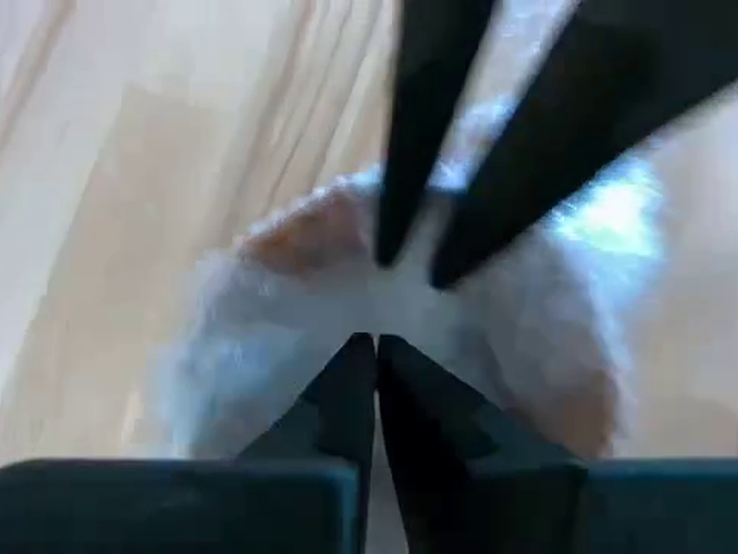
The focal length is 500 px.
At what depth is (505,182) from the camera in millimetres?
81

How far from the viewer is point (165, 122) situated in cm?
18.9

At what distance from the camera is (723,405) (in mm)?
199

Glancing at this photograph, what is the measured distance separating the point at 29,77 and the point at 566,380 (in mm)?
214

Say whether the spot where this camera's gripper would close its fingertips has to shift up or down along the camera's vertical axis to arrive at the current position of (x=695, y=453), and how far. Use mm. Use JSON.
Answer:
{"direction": "down", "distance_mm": 49}

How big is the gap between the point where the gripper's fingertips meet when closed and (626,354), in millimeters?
130

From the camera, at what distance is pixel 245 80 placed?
0.192 m

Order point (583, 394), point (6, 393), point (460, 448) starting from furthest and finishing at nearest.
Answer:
1. point (6, 393)
2. point (583, 394)
3. point (460, 448)

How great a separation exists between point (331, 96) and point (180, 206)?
2.86 inches

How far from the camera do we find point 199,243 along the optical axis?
0.187 metres

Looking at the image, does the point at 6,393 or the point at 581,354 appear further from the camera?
the point at 6,393

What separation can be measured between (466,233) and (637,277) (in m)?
0.143

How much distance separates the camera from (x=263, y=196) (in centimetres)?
19.0

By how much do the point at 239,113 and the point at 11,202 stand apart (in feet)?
0.306

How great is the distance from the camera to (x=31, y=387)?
0.583 feet

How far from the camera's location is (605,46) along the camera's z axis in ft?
0.220

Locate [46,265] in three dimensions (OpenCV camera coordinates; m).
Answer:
(-0.122, -0.004, 0.181)

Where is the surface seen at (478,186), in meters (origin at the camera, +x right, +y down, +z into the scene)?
(0.019, -0.015, 0.087)

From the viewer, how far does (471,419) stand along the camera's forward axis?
6.8 cm

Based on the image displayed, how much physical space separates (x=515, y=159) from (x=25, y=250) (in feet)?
0.604

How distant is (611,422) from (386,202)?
62 mm

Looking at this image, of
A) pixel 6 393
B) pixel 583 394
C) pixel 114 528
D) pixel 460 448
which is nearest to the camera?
pixel 114 528

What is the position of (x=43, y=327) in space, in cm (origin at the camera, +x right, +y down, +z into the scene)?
(-12.3, 1.9, 18.0)

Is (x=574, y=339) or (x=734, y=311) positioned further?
(x=734, y=311)

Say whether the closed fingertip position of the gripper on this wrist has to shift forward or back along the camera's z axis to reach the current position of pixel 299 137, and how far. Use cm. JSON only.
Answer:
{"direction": "forward", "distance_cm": 8.3}

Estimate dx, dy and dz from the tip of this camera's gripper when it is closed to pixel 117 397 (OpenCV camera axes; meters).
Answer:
(-0.098, 0.026, 0.071)

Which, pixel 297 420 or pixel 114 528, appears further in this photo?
pixel 297 420
